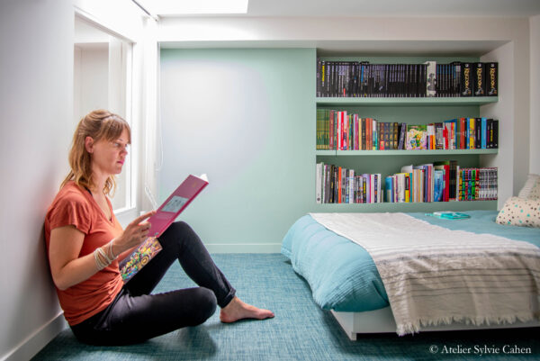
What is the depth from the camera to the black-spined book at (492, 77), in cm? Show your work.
Edges: (491, 62), (492, 96)
True size across the view ≈ 31.3 cm
Apparent size = √((492 − 491)² + (96 − 62)²) = 34 px
Focal length ≈ 330 px
Depth = focal length × true size ÷ apparent size = 330 × 31.3 ÷ 34 = 303.8 cm
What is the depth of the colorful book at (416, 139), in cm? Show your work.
Edges: (416, 125), (416, 150)
True size across the view ≈ 22.9 cm
Apparent size = 150 − 125 = 25 px
Depth = focal length × true size ÷ apparent size = 330 × 22.9 ÷ 25 = 302.3 cm
